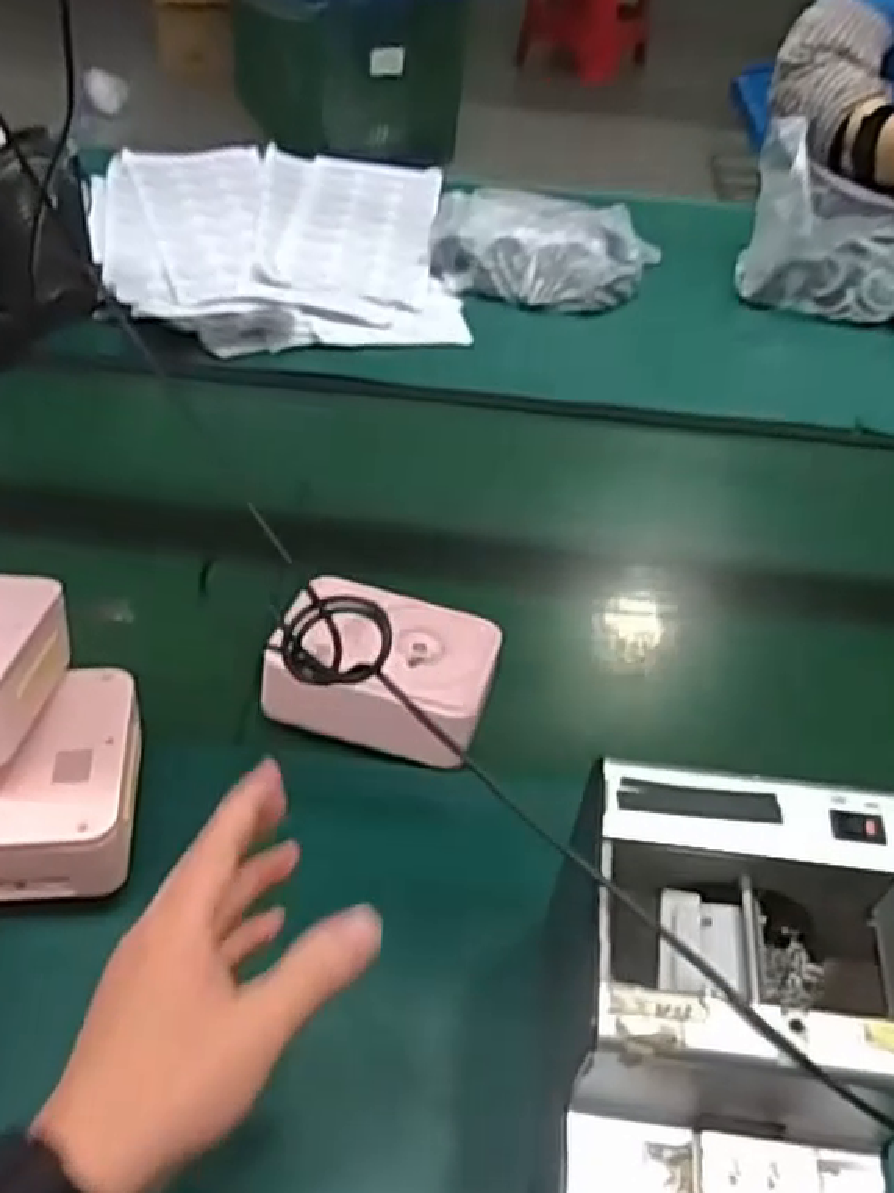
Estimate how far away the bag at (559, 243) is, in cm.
100.6
